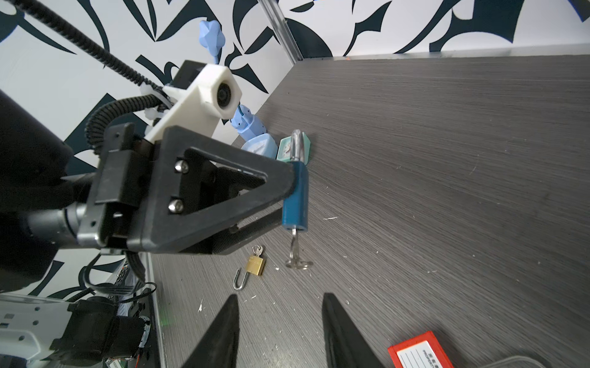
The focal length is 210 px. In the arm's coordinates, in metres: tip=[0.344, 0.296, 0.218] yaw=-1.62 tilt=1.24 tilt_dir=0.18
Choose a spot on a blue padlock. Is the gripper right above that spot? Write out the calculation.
Blue padlock: at (295, 194)
Going straight down, the gripper lands at: (380, 343)
Offset right in the picture ~ 0.016 m, ignoring height (the point only appears left of the landing spot because of the viewpoint)
Offset up in the picture ~ 0.047 m
Picture right, in the arm's axes = (cos(yaw), sin(yaw)) = (cos(-1.62), sin(-1.62)) = (-0.049, -0.999)
Picture up, in the arm's axes = (-sin(yaw), cos(yaw)) = (0.999, -0.049)
Move = offset right * picture right + offset up * picture up = 0.016 * (-0.049, -0.999) + 0.047 * (0.999, -0.049) = (0.046, -0.018) m
Target = tip + move = (0.344, 0.296) + (0.046, -0.018) = (0.390, 0.278) m
Length of the move = sqrt(0.046**2 + (-0.018)**2) = 0.049 m
Lined up (within 0.02 m)? 0.049 >= 0.02, so no
